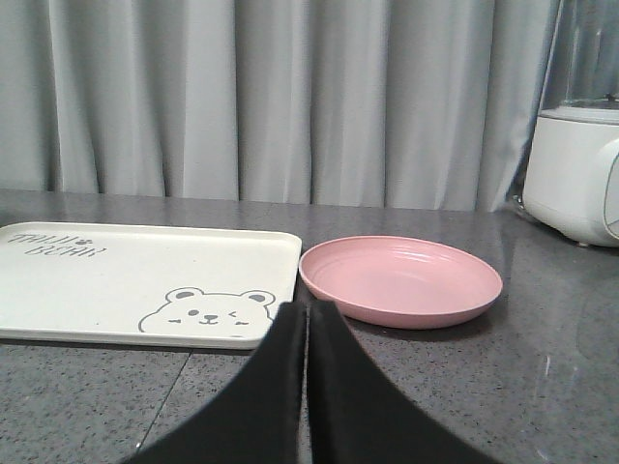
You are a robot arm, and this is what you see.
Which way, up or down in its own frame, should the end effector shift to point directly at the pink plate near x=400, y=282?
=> Move down.
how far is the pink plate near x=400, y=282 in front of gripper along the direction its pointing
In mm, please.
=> 346 mm in the pointing direction.
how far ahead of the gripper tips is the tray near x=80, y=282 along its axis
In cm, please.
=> The tray near x=80, y=282: 33.5 cm.
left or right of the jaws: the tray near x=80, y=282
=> Pretty sure it's left.
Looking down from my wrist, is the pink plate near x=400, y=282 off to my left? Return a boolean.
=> false
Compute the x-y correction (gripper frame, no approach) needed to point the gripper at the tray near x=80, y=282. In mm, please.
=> Move the gripper 226 mm left and 166 mm down.
